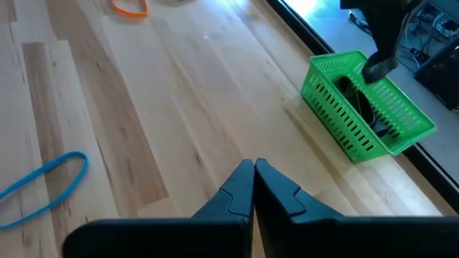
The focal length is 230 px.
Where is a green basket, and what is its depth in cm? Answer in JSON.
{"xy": [410, 125], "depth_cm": 31.1}
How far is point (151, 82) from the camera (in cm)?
28.1
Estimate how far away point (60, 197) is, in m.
0.186
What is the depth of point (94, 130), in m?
0.228
